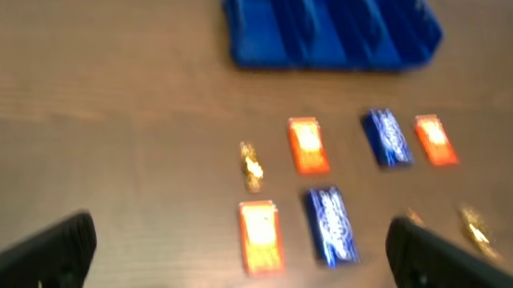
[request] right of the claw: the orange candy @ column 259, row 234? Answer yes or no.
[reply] Yes
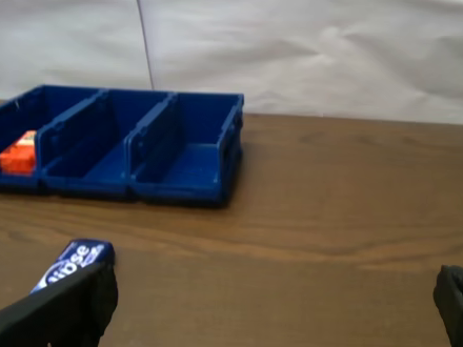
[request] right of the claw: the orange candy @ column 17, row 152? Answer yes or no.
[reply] No
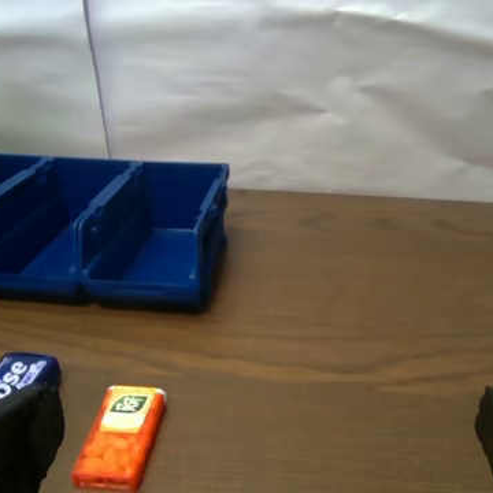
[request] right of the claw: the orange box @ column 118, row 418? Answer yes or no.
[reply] No
